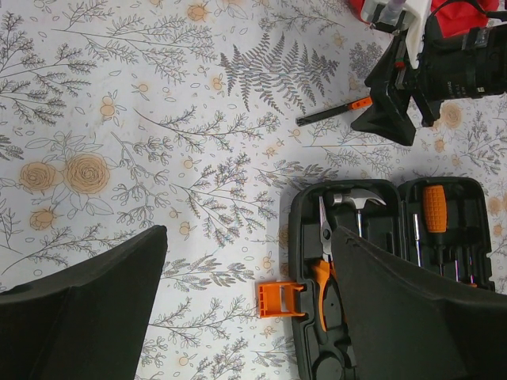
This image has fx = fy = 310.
Q: From the jaws, how far left or right is the case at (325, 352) (mm)? A rough figure will do.
A: right: 81
